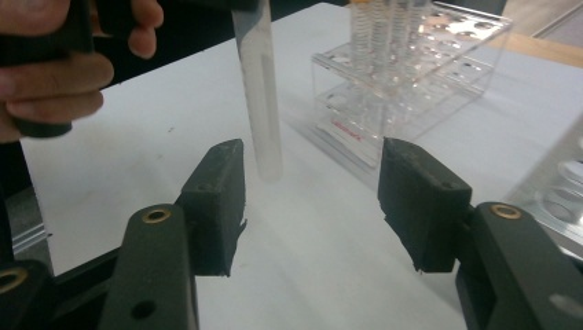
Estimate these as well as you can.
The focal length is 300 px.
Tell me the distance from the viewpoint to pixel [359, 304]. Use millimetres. Estimated at 174 millimetres.
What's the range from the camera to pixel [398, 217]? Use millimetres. It's about 93 millimetres away.
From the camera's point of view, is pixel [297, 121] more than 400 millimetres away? No
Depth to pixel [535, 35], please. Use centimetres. Around 175 centimetres.
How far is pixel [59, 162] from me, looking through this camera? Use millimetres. It's about 294 millimetres away.
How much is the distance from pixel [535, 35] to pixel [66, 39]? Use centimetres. Best guess: 235 centimetres.
